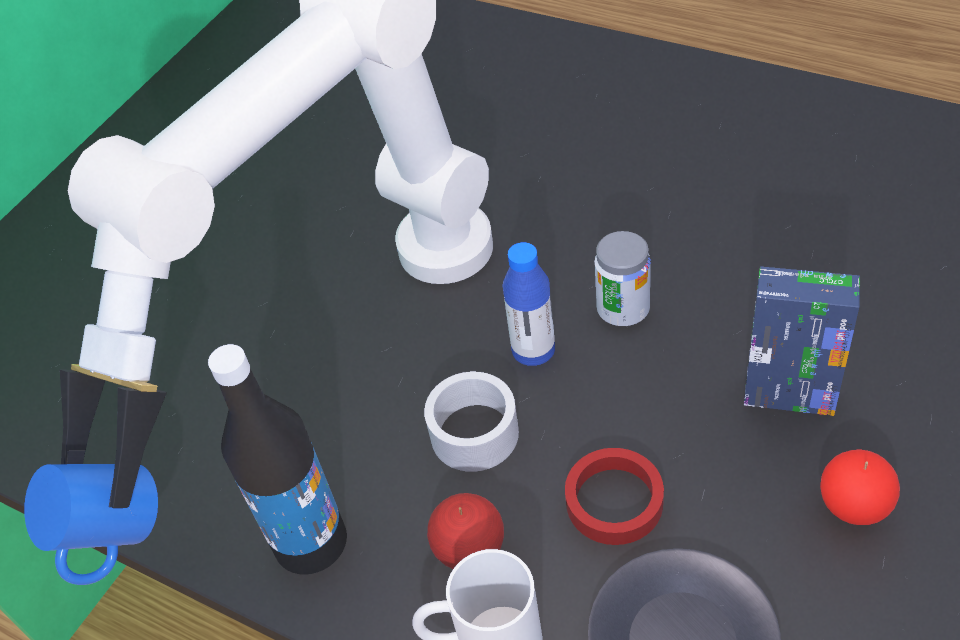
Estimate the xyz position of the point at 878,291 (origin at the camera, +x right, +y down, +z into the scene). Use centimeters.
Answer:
(45.2, -3.2, 125.4)

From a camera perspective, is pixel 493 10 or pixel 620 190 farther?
pixel 493 10

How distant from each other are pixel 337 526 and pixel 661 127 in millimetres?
710

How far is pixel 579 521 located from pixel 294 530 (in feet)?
0.903

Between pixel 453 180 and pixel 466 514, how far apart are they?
382 mm

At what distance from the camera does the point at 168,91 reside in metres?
1.645

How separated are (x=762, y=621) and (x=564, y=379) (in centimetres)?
34.3

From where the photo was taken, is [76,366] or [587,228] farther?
[587,228]

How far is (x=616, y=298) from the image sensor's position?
122.1 cm

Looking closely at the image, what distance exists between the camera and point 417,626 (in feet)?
3.211

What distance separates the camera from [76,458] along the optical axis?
105.6 centimetres

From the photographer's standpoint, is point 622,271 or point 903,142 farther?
point 903,142

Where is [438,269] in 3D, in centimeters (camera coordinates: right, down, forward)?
(-4.9, -6.0, 131.0)

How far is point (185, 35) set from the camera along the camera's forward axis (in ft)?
5.615

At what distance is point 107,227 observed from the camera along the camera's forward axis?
0.999 m

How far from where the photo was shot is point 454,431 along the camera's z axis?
1194 millimetres

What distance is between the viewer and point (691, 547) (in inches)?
42.35
